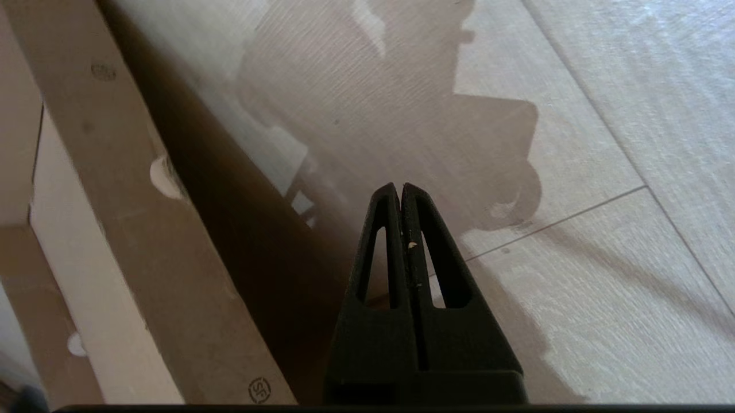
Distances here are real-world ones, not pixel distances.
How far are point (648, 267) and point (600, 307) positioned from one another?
0.120ft

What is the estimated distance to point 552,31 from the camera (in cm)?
14.9

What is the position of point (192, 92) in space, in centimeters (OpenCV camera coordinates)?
(-11.4, -7.5, 24.1)

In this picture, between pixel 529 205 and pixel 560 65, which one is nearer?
pixel 560 65

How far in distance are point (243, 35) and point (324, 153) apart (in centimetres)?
7.8

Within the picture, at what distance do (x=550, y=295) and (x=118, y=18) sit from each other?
1.039 ft

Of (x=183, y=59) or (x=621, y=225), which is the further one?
(x=183, y=59)

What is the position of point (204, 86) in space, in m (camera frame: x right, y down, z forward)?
(-0.104, -0.077, 0.234)

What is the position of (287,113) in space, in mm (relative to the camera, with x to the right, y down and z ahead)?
(-47, -56, 220)

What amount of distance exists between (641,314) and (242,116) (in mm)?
261

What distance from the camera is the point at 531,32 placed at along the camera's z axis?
152 millimetres

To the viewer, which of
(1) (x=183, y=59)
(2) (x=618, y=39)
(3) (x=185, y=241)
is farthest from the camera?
(1) (x=183, y=59)

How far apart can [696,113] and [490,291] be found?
0.137 m

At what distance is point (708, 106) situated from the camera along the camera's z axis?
14.3cm

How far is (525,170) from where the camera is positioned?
184 mm

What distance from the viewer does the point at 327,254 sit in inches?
10.85

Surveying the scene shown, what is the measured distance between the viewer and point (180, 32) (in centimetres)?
21.9

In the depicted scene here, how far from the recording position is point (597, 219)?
18.4 centimetres

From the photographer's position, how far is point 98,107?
0.592 ft

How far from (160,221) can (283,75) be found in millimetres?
101

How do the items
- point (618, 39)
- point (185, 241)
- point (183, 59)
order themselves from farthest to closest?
point (183, 59), point (185, 241), point (618, 39)

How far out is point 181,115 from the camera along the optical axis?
25.7 cm

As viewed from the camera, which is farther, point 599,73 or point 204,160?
point 204,160
